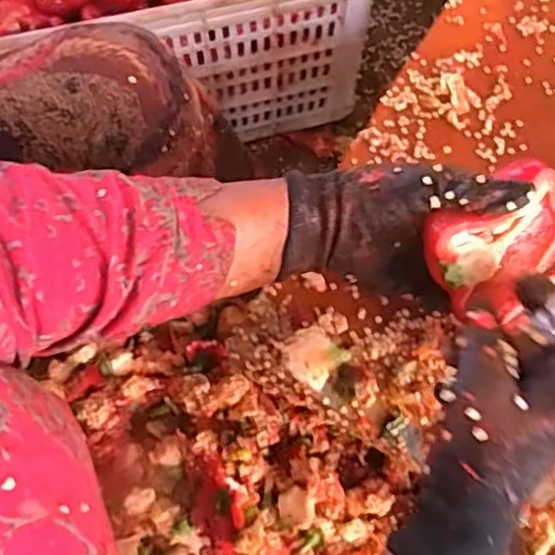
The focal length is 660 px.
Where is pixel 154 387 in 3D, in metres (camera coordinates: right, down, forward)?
(-0.140, 0.126, 0.772)

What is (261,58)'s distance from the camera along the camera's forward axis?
79.5cm

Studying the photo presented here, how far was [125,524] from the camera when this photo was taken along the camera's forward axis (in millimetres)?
704

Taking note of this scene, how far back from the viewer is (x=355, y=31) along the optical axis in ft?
2.616

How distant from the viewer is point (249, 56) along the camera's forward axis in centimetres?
78.8

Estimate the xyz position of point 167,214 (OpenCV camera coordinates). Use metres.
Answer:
(-0.057, -0.033, 0.345)

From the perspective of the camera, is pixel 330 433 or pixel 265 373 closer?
pixel 265 373

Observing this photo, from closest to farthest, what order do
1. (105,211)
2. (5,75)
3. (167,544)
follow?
1. (105,211)
2. (5,75)
3. (167,544)

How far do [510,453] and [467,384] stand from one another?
0.116 feet

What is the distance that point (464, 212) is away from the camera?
1.167 feet

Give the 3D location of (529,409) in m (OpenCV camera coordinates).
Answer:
(0.117, 0.060, 0.304)

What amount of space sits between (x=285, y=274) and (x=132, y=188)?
0.102 meters

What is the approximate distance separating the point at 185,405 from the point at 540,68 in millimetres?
495

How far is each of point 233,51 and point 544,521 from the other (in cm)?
59.3

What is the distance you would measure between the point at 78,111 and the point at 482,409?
310 mm

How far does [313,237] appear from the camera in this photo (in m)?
0.381

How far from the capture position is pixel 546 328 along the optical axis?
1.051ft

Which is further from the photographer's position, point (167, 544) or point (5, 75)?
point (167, 544)

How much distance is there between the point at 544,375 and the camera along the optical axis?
1.027 feet

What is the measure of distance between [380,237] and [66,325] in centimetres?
17.8

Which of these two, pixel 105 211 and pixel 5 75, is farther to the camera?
pixel 5 75

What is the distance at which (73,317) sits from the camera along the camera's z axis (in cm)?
34.5

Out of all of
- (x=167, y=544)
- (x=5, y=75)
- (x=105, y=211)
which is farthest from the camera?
(x=167, y=544)
